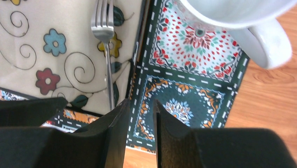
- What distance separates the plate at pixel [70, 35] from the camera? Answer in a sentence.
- The plate at pixel [70, 35] sits about 197 mm away.
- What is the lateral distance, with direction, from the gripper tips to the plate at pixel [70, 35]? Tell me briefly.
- From here, 96 mm to the left.
